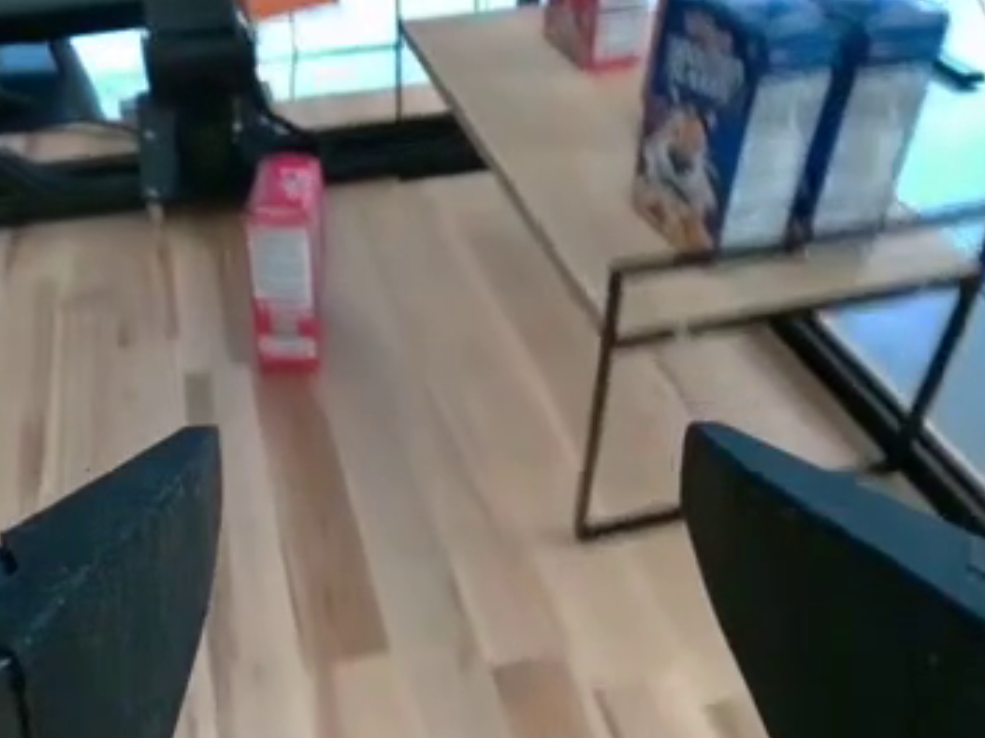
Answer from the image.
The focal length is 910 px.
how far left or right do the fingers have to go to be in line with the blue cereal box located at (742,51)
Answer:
Just about 14.4 centimeters right.
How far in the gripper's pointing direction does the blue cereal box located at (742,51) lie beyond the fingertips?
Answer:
That'd be 30.5 centimeters.
